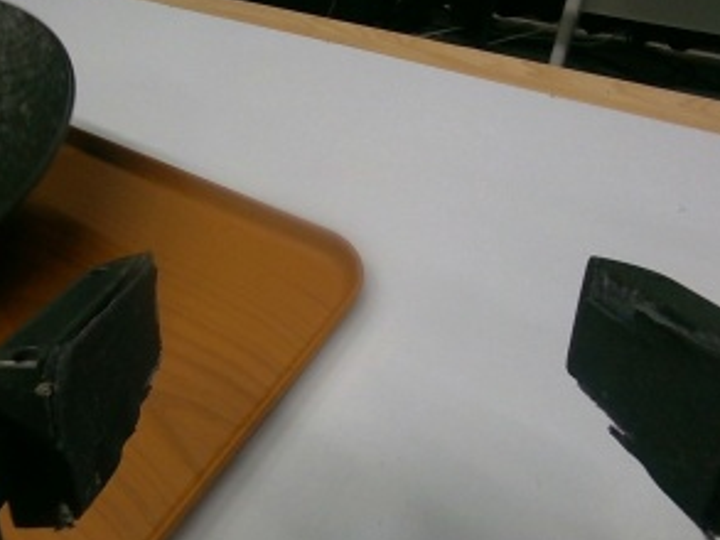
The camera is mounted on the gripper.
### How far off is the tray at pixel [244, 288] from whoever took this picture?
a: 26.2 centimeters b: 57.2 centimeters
a

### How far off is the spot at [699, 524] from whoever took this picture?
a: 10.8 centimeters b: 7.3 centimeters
b

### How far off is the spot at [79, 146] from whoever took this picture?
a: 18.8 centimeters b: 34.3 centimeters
b

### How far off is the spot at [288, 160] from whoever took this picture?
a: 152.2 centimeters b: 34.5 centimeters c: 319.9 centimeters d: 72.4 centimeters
b

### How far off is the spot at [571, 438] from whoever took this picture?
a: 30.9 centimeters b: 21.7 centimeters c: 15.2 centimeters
b

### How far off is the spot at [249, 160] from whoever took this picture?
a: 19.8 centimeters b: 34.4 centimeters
b

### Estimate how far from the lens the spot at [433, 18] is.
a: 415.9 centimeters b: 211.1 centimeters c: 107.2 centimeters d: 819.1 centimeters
b

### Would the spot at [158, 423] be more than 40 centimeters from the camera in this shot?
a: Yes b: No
b

